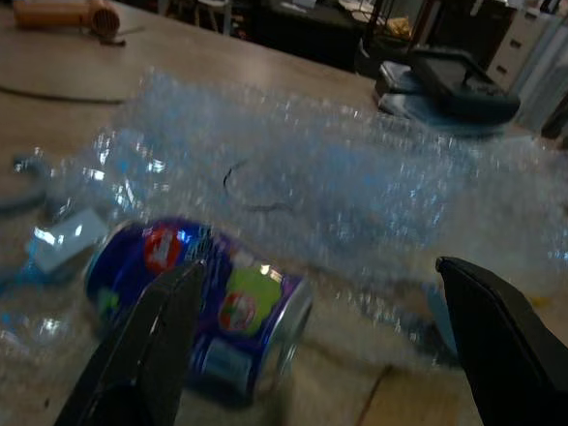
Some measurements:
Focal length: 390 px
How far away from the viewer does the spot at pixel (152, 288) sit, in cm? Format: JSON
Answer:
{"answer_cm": 8.5}
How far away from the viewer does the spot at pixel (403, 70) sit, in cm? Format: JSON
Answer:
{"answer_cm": 57.5}
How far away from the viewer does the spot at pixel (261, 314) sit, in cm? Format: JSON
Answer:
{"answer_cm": 17.1}
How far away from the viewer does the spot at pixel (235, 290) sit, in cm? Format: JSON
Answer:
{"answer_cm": 17.9}
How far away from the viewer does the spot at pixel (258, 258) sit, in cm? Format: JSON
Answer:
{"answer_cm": 19.7}
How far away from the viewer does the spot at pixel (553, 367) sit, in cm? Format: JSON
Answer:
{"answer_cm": 6.4}
